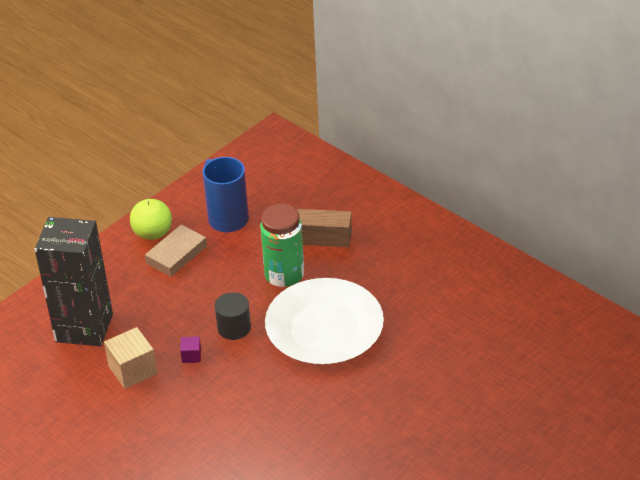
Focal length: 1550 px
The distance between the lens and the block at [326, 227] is 2.50 m.
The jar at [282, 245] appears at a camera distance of 2.39 m.
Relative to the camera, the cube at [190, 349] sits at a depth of 2.33 m.
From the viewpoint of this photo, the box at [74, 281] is 2.29 m away.
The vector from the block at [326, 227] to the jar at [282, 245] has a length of 0.13 m.
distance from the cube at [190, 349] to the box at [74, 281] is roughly 0.20 m
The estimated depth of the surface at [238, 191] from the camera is 2.51 m.
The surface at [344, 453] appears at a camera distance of 2.21 m.
